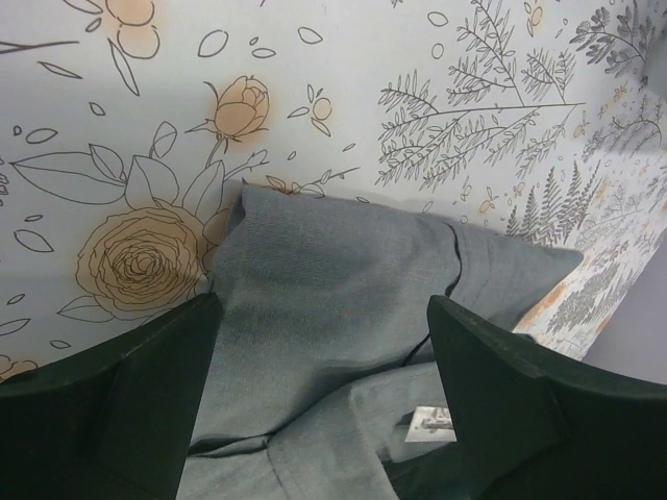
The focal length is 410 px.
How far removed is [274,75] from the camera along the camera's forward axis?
0.403 feet

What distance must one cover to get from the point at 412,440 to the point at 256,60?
18.6 cm

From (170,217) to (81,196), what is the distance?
2.5 centimetres

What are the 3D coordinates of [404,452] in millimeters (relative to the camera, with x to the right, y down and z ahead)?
(42, 106, 217)

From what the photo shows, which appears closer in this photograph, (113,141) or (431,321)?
(113,141)

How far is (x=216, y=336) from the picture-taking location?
0.149 metres

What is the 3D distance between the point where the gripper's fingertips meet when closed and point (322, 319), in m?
0.012

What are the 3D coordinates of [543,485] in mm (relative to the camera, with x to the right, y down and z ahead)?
(40, 43, 74)

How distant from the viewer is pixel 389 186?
179 millimetres

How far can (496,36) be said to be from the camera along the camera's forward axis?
0.562 feet

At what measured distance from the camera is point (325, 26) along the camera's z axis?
0.409 feet

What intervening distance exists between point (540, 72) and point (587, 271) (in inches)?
12.34

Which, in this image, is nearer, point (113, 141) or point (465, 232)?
point (113, 141)

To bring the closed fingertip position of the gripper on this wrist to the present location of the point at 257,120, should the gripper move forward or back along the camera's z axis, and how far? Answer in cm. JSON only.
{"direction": "back", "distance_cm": 2.2}

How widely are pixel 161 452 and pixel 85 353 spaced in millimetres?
32

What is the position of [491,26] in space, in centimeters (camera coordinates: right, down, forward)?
(6.8, -9.3, 16.6)

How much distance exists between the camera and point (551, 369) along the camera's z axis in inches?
3.13

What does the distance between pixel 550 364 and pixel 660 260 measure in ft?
2.415

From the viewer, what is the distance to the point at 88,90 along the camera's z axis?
9.7 cm

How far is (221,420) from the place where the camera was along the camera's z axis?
0.536 feet

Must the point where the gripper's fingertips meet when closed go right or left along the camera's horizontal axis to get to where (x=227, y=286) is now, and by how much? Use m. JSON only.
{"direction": "left", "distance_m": 0.032}

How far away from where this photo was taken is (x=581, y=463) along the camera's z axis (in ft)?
0.205

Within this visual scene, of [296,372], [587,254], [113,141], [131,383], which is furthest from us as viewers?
[587,254]

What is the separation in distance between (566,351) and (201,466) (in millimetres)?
587

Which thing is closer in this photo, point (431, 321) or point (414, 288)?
point (431, 321)

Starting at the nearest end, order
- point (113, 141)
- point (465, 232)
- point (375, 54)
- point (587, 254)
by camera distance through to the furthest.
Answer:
point (113, 141)
point (375, 54)
point (465, 232)
point (587, 254)

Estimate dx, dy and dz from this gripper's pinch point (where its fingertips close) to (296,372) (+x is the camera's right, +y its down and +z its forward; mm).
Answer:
(-10, 30, 16)
